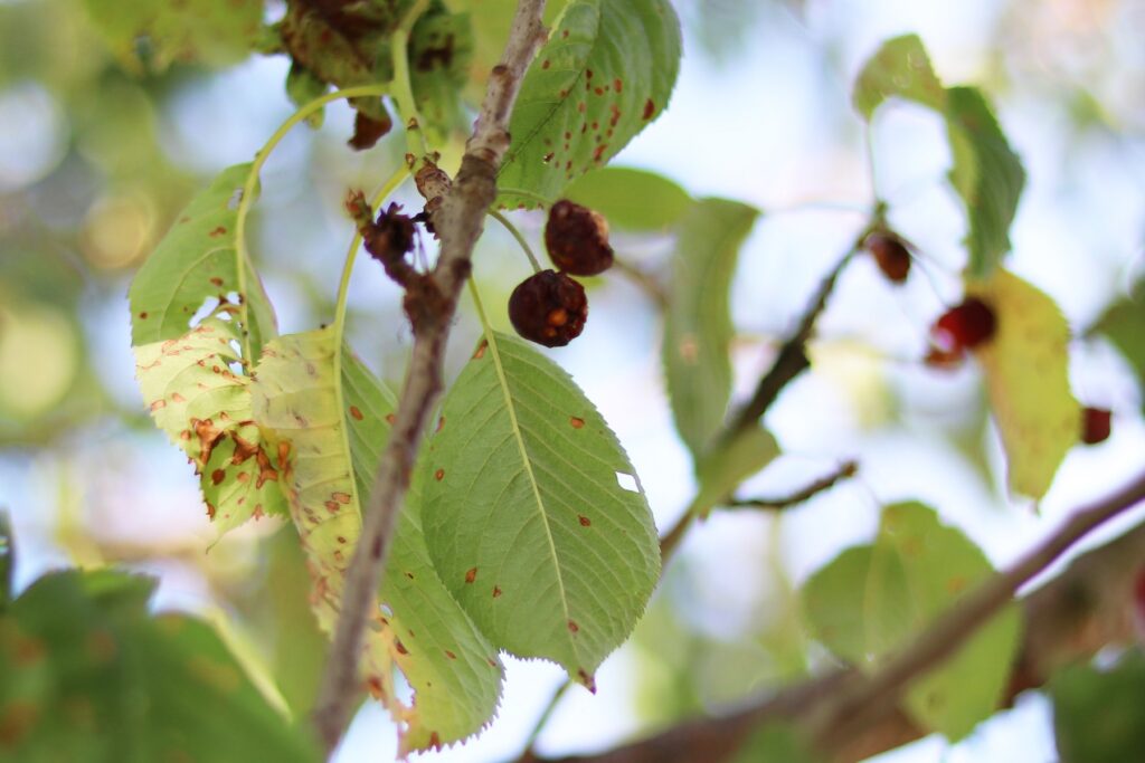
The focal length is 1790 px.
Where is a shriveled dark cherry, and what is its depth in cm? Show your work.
Pixel: (549, 308)
Edges: (509, 303), (587, 314)
Apparent span = sqrt((587 - 509)**2 + (314 - 303)**2) = 79 px
Actual span ~ 1.3 cm
Depth = focal length * actual span / apparent span = 1790 * 1.3 / 79 = 29.5 cm
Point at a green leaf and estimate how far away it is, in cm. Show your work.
Pixel: (332, 527)
Edges: (281, 339), (456, 741)
Apparent span = sqrt((456 - 281)**2 + (741 - 339)**2) = 438 px
Actual span ~ 7.5 cm
Depth = focal length * actual span / apparent span = 1790 * 7.5 / 438 = 30.7 cm
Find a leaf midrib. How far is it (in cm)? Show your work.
Pixel: (529, 475)
Edges: (488, 331), (577, 658)
Apparent span = sqrt((577 - 488)**2 + (658 - 331)**2) = 339 px
Actual span ~ 5.8 cm
Depth = focal length * actual span / apparent span = 1790 * 5.8 / 339 = 30.6 cm
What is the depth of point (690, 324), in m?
0.399
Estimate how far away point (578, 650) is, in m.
0.296
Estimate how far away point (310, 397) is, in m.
0.304
